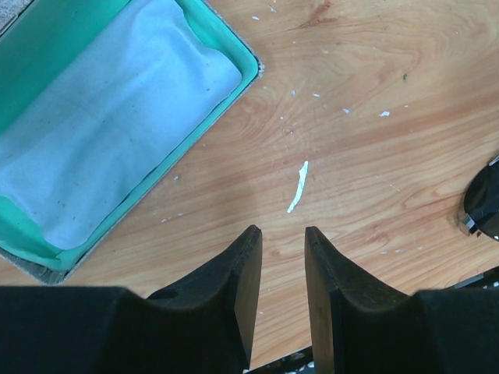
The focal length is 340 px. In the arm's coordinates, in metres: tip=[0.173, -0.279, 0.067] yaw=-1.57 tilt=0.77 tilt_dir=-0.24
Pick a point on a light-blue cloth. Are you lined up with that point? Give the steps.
Light-blue cloth: at (102, 117)
Spot straight below the gripper: (260, 208)
Offset right in the picture ≈ -0.084 m
Offset up in the picture ≈ 0.051 m
Picture right, in the arm's axes = (cos(yaw), sin(yaw)) = (cos(-1.57), sin(-1.57)) = (0.001, -1.000)
Picture up, in the arm's axes = (-sin(yaw), cos(yaw)) = (1.000, 0.001)
Move = offset right * picture right + offset up * picture up = -0.084 * (0.001, -1.000) + 0.051 * (1.000, 0.001) = (0.051, 0.084) m
New position = tip + move = (0.173, -0.279) + (0.051, 0.084) = (0.224, -0.195) m
Length of the move = sqrt(0.051^2 + 0.084^2) = 0.098 m
Lined up (within 0.02 m)? 0.098 >= 0.02, so no
